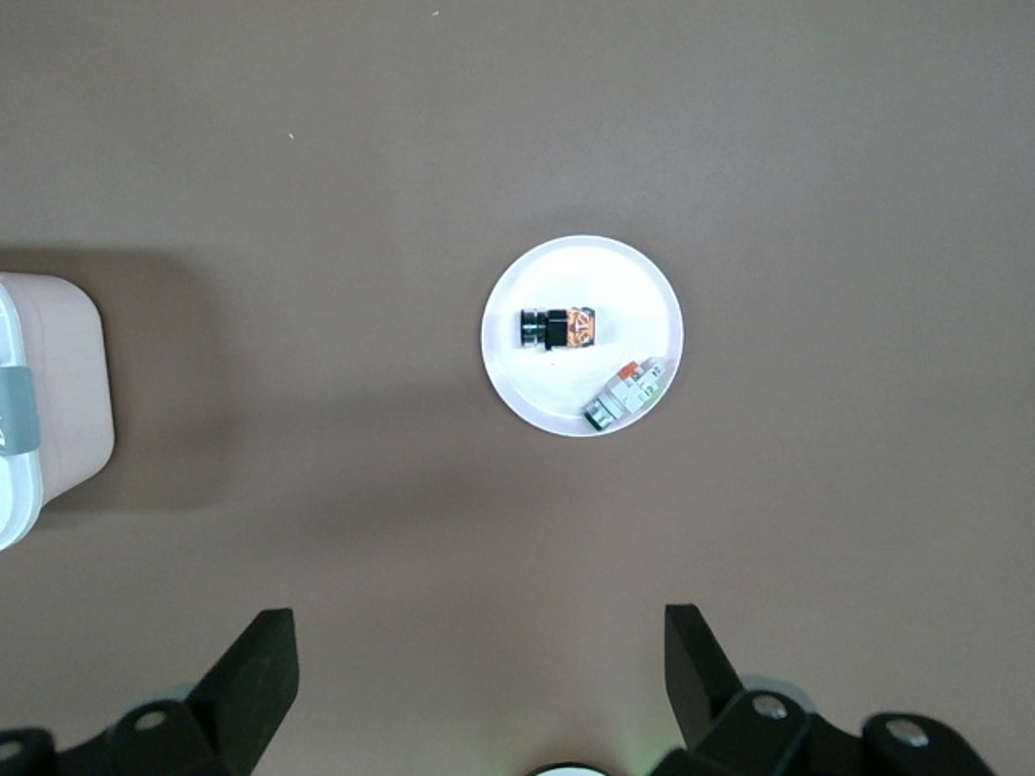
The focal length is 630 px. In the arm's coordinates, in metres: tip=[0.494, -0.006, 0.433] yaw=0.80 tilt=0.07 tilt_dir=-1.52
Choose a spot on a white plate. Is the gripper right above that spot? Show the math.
White plate: pixel (547, 387)
Where the gripper would land: (525, 378)
Error right in the image ≈ 0.020 m
Error up in the image ≈ -0.009 m
Image right, in the arm's axes = (cos(yaw), sin(yaw)) = (cos(0.80), sin(0.80)) = (0.697, 0.717)
Image up, in the arm's axes = (-sin(yaw), cos(yaw)) = (-0.717, 0.697)
Move = error right × image right + error up × image up = 0.020 × (0.697, 0.717) + (-0.009) × (-0.717, 0.697) = (0.020, 0.008) m
New position = tip + move = (0.494, -0.006) + (0.020, 0.008) = (0.514, 0.002) m
Distance to move = √(0.020² + 0.008²) = 0.022 m
Lined up (within 0.02 m)? 0.022 ≥ 0.02, so no
